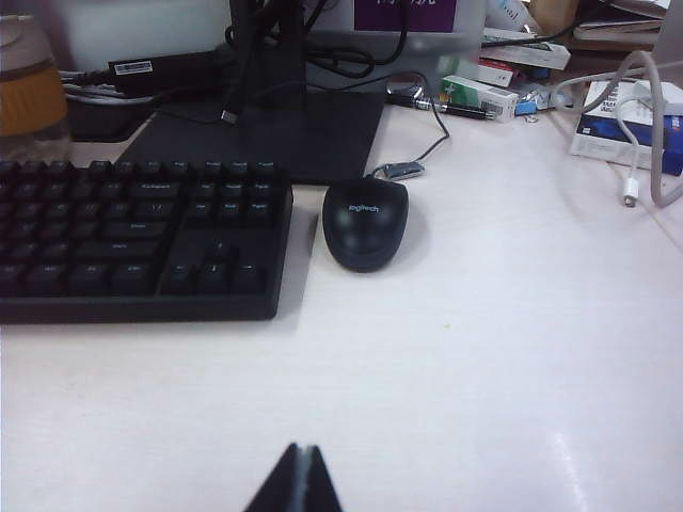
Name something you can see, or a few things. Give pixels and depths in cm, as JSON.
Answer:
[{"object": "keyboard", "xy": [132, 240], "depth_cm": 30.2}]

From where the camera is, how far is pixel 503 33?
611 millimetres

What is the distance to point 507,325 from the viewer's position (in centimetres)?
29.3

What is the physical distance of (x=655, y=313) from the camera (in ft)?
0.989

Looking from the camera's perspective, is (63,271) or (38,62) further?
(38,62)

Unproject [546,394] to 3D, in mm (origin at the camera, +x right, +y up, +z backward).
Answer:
(102, -71, -253)

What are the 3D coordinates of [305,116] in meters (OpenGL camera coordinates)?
(-0.048, 0.151, -0.521)

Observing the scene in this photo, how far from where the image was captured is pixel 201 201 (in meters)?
0.331

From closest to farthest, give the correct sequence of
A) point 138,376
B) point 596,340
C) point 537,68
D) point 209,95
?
point 138,376 → point 596,340 → point 209,95 → point 537,68

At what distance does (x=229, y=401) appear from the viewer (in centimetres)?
24.9

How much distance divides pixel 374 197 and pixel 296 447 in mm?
183

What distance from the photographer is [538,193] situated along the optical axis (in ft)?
1.367

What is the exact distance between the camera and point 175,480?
21.6cm

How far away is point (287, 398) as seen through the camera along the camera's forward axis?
0.250 metres

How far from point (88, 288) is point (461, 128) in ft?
1.322

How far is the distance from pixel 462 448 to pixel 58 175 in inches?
12.74

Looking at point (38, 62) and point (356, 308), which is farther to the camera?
point (38, 62)

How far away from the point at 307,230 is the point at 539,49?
0.413 metres
